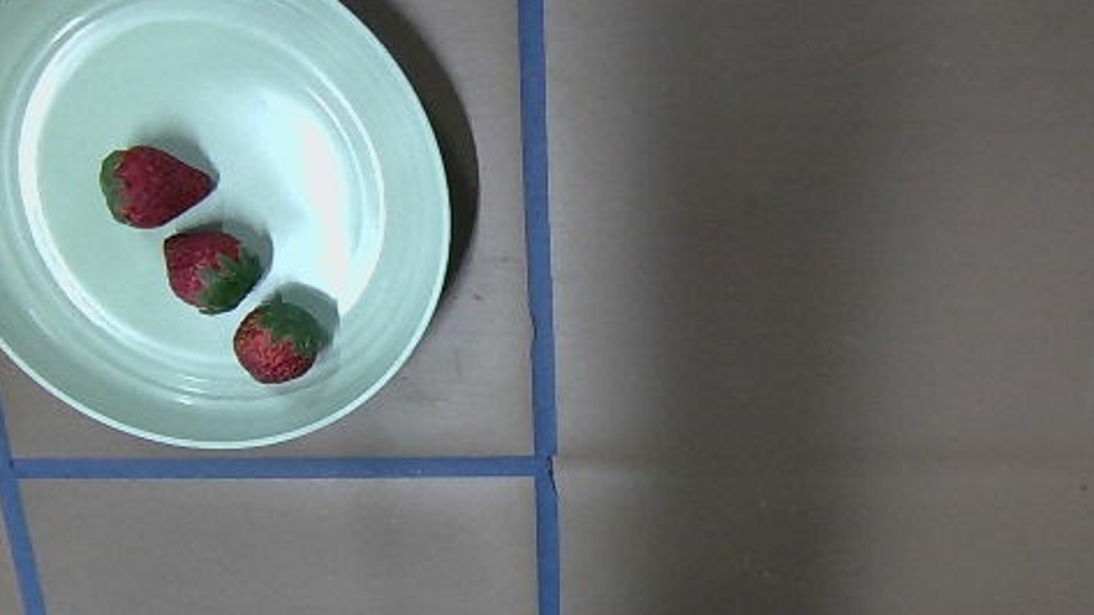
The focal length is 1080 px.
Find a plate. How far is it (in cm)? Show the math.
Location: (225, 42)
Edges: (14, 363), (359, 18)
Apparent size = √((359 - 14)² + (363 - 18)²) = 488 px
Physical size ≈ 19.5 cm
Depth = focal length × physical size / apparent size = 1080 × 19.5 / 488 = 43.2 cm
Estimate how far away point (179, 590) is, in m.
0.492
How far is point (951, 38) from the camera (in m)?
0.417
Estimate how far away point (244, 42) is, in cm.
40.6
